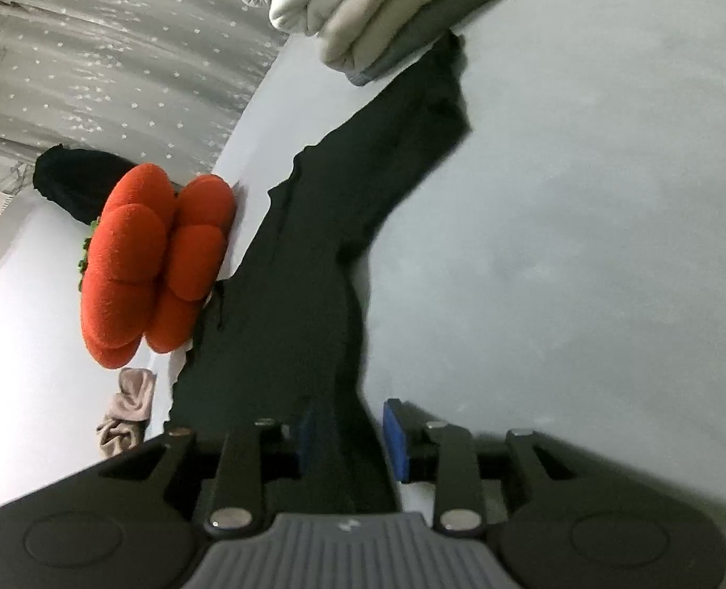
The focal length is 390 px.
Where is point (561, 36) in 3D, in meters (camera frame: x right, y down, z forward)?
(0.100, -0.129, 0.145)

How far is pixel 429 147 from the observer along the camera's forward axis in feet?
0.674

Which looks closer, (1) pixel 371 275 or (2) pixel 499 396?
(2) pixel 499 396

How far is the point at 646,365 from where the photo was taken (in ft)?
0.285

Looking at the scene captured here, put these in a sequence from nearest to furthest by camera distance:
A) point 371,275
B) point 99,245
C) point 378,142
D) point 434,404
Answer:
point 434,404 < point 371,275 < point 378,142 < point 99,245

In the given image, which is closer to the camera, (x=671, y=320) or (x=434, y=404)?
(x=671, y=320)

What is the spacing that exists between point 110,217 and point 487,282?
22.46 inches

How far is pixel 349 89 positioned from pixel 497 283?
1.061 ft

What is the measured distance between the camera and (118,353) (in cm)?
57.9

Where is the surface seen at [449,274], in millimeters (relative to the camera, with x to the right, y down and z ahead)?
(38, -9, 169)

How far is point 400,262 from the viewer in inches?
7.97

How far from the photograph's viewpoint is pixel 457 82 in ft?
0.694

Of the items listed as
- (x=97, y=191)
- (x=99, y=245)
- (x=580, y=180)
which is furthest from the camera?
(x=97, y=191)

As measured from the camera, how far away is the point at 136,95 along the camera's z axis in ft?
6.344

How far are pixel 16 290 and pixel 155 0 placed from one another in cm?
188.1

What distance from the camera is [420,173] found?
0.688ft

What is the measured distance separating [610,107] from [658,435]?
0.117 metres

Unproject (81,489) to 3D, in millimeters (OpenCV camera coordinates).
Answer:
(-51, 36, 51)

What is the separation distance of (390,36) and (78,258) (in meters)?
2.581

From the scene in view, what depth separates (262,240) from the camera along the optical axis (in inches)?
16.33

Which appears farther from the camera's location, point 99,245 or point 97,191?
point 97,191

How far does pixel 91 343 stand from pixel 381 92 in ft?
2.001

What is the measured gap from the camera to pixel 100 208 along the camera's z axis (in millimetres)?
2123
